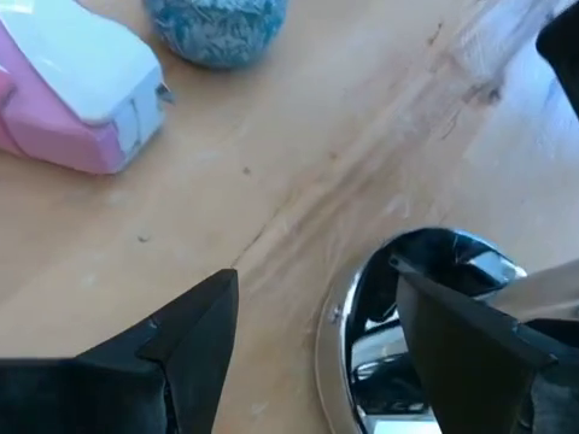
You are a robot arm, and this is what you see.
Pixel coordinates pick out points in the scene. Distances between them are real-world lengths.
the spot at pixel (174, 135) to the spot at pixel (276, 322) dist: 3 inches
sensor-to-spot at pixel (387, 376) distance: 5 inches
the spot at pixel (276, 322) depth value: 6 inches
